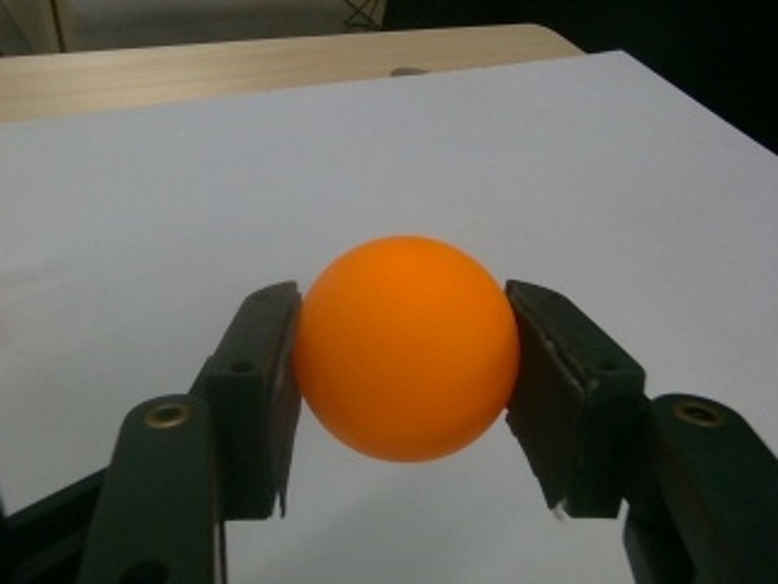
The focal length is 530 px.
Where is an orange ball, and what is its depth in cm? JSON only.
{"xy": [404, 349], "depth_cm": 7.1}
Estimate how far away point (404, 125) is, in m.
0.35
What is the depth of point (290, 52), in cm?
42.5
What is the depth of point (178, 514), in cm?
5.3
